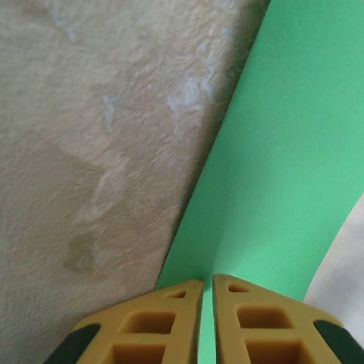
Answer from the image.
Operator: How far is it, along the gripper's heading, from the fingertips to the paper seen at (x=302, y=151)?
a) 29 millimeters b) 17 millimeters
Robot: b
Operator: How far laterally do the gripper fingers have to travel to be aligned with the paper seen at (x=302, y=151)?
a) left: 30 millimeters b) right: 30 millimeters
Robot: b
